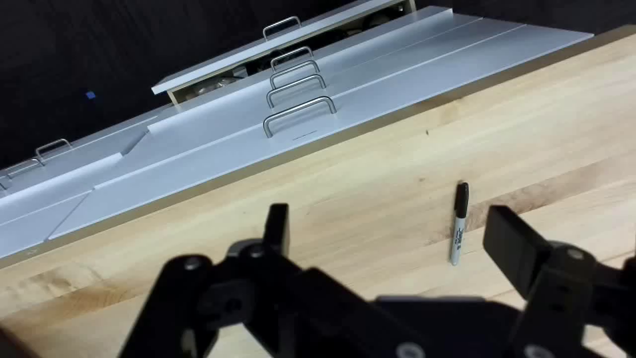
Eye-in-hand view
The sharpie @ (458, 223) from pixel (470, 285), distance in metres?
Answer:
About 0.133 m
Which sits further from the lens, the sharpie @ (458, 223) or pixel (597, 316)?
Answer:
The sharpie @ (458, 223)
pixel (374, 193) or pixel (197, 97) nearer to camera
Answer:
Pixel (374, 193)
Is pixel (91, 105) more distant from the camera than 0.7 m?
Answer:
Yes
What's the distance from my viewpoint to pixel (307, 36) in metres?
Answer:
About 0.988 m
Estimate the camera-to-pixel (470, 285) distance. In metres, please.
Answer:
About 0.560 m
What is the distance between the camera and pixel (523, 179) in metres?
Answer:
About 0.478 m
